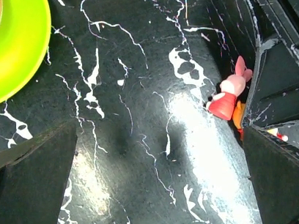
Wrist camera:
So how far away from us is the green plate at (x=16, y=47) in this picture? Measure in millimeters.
Roughly 260 mm from the viewpoint.
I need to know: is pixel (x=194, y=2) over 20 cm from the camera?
yes
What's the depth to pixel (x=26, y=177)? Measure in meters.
Close to 0.096 m.
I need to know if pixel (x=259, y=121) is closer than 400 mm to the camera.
yes
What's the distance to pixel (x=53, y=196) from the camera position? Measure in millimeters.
Estimated at 122 mm.
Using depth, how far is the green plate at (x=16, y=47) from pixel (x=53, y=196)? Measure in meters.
approx 0.185 m
